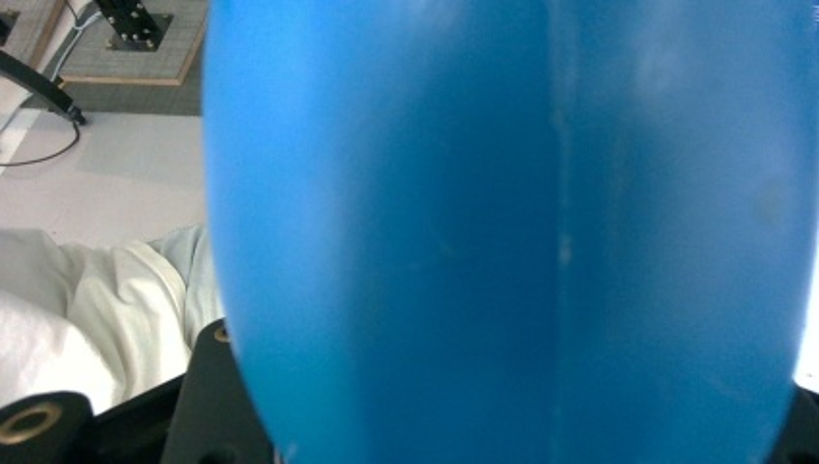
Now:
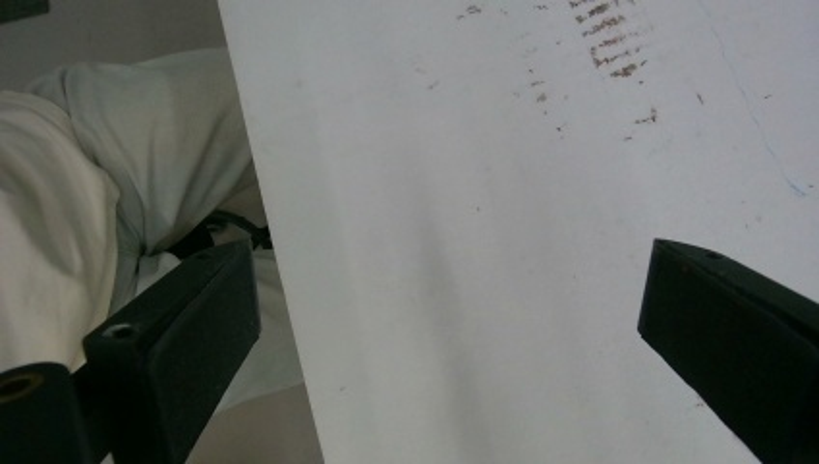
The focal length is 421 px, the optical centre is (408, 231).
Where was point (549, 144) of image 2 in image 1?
out of view
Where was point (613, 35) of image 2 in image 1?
out of view
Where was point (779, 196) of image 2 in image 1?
out of view
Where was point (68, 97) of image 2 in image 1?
[192, 268]
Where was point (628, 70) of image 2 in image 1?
out of view
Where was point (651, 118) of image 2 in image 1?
out of view
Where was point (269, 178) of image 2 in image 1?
out of view
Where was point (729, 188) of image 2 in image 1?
out of view
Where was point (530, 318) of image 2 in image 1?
out of view
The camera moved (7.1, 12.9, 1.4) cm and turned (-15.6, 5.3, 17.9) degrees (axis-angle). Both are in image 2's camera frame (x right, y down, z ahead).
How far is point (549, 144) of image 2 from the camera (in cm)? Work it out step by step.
Same point in image 1: out of view, so can't triangulate
Depth by eye ≈ 25.6 cm
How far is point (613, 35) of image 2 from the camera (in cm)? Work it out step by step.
Same point in image 1: out of view, so can't triangulate
Depth by eye ≈ 26.4 cm
